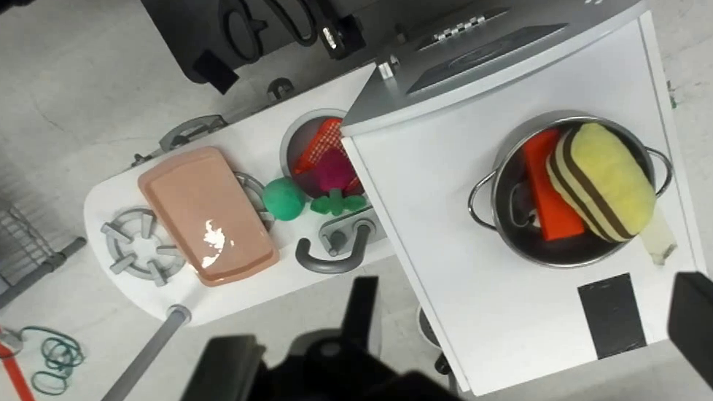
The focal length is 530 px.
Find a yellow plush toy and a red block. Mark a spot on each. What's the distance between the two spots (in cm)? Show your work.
Yellow plush toy: pixel (612, 180), depth: about 37.5 cm
Red block: pixel (549, 205), depth: about 42.4 cm
Difference in the image plane: about 3.6 cm
Depth difference = 42.4 - 37.5 = 4.9 cm
Distance = sqrt(difference in the image plane^2 + depth difference^2) = sqrt(3.6^2 + 4.9^2) = 6.1 cm
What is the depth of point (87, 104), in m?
1.292
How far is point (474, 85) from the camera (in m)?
0.379
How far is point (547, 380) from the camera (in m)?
1.624
